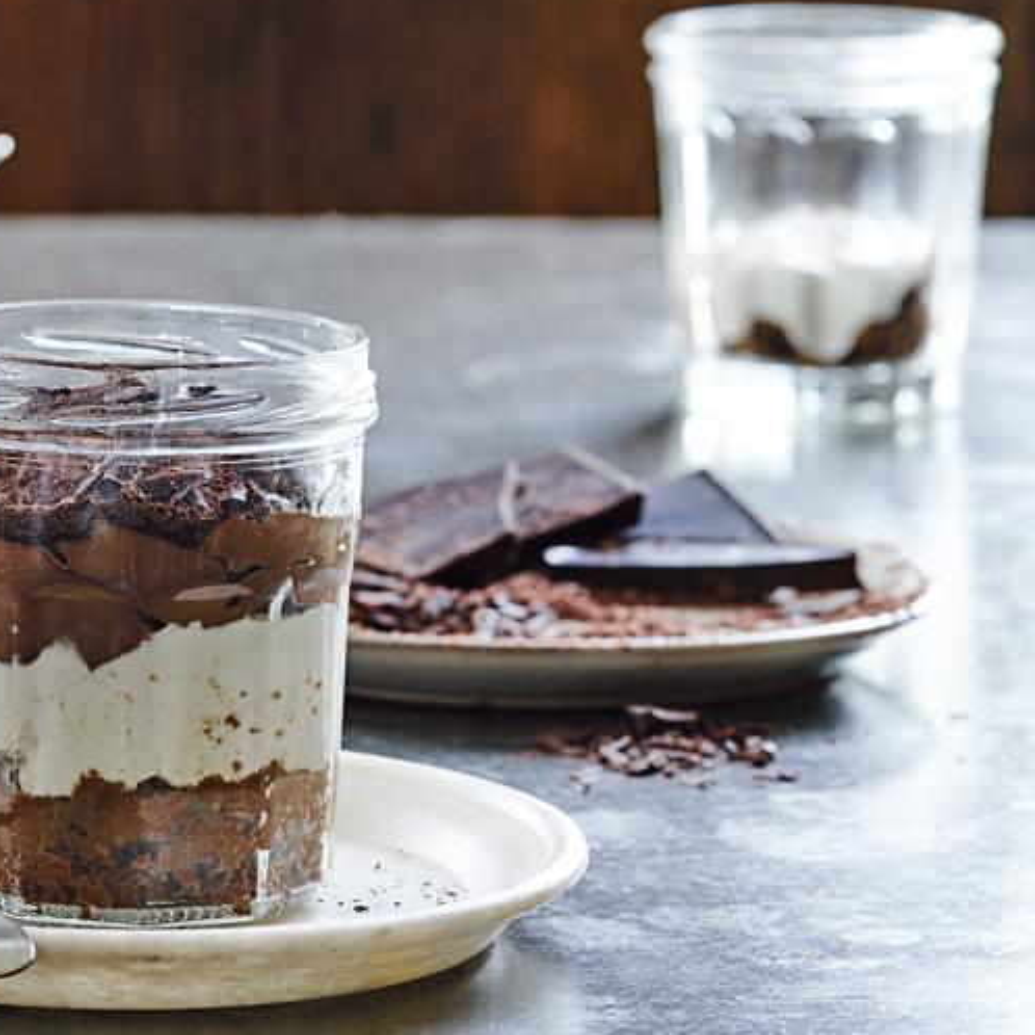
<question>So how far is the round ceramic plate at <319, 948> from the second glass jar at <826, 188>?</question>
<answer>Approx. 60 centimetres.</answer>
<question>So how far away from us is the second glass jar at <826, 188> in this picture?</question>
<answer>Approx. 117 centimetres.</answer>
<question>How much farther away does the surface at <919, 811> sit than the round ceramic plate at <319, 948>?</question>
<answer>Approx. 13 centimetres.</answer>
